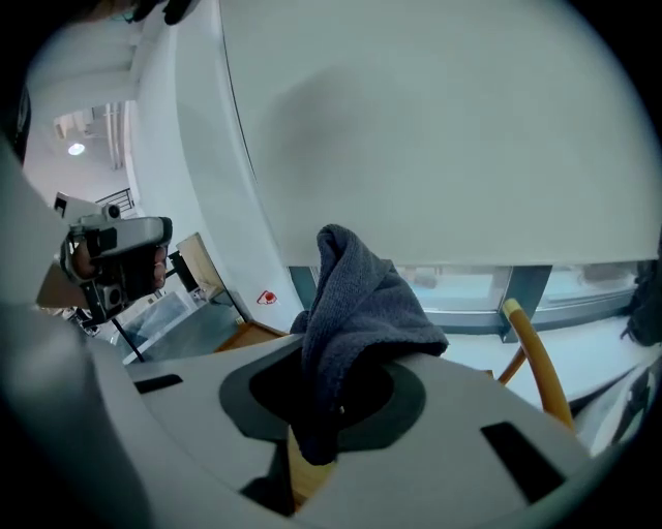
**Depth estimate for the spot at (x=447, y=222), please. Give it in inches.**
Roughly 11.9 in.

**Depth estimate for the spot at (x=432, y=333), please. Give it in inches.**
Roughly 3.1 in.

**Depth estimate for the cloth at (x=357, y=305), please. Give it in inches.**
Roughly 3.5 in.

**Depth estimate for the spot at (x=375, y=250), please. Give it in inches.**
Roughly 16.5 in.

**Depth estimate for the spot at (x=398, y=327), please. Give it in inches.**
Roughly 3.4 in.

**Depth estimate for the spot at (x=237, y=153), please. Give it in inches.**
Roughly 18.2 in.

